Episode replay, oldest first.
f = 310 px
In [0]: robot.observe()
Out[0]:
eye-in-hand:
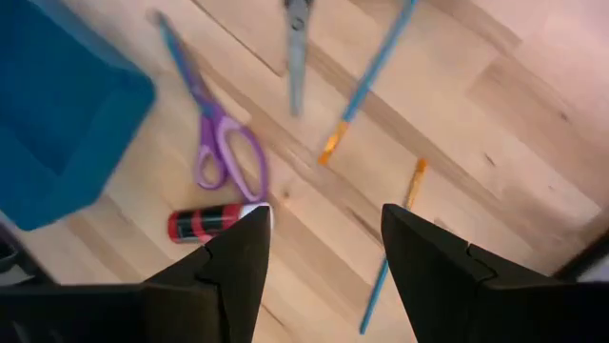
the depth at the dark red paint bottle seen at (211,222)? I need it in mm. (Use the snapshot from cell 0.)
The depth is 282 mm.
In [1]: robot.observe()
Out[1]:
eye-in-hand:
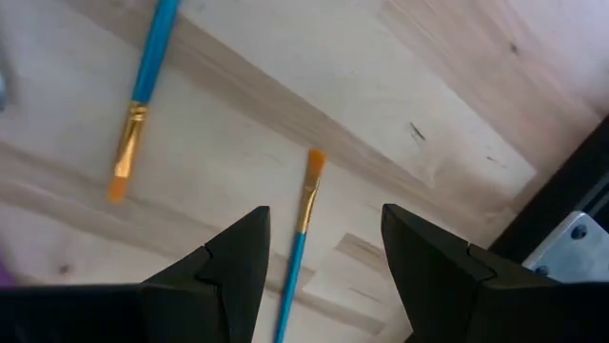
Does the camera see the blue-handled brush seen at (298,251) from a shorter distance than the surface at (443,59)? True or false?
false
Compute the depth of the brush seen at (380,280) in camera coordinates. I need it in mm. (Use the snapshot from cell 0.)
Maybe 282 mm.
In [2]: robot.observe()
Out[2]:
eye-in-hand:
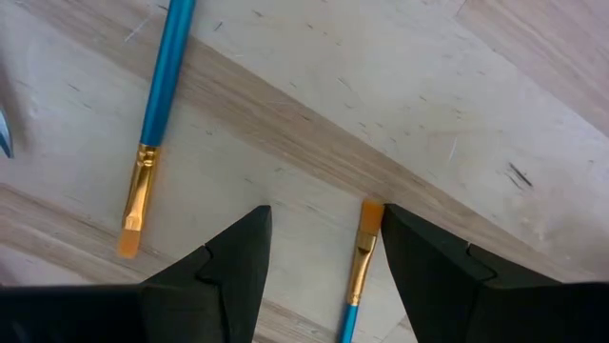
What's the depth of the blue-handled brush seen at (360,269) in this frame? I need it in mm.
The blue-handled brush seen at (360,269) sits about 112 mm away.
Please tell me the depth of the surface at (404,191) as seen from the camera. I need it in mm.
Somewhere near 102 mm.
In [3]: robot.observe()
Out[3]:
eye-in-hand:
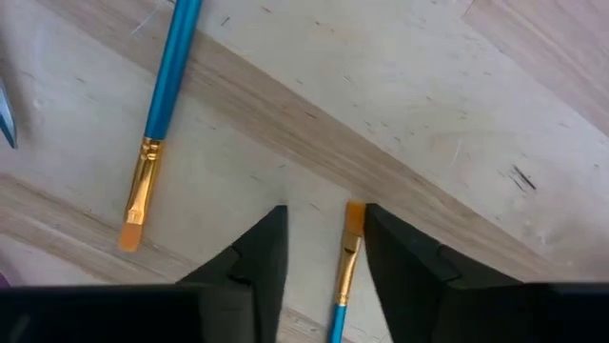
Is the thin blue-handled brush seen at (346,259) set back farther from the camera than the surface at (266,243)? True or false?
true
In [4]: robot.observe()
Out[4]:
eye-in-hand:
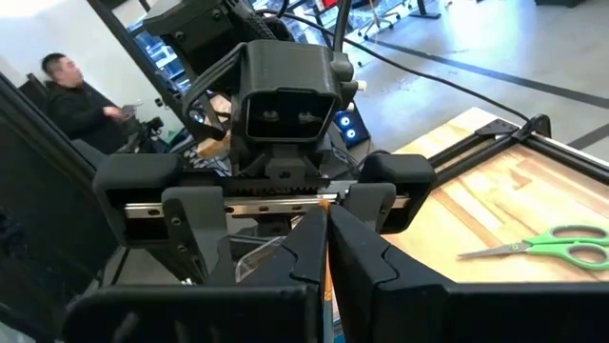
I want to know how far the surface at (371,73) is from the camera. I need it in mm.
Depth: 3650 mm.
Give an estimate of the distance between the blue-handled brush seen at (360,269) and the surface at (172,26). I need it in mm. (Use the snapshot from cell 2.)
Just about 97 mm.
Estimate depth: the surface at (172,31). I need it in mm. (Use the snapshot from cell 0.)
Around 303 mm.
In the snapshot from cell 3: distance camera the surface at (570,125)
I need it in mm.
95 mm or so.
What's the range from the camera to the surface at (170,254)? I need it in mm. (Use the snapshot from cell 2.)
About 109 mm from the camera.
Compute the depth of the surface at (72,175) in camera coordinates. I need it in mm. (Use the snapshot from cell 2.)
The camera is 98 mm from the surface at (72,175).
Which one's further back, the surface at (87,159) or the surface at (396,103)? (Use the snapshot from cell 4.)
That's the surface at (396,103).
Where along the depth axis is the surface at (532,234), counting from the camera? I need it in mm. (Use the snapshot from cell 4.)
Roughly 481 mm.
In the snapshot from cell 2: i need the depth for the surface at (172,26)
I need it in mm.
Maybe 82 mm.
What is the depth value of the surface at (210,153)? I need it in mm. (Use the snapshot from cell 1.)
The surface at (210,153) sits about 133 mm away.
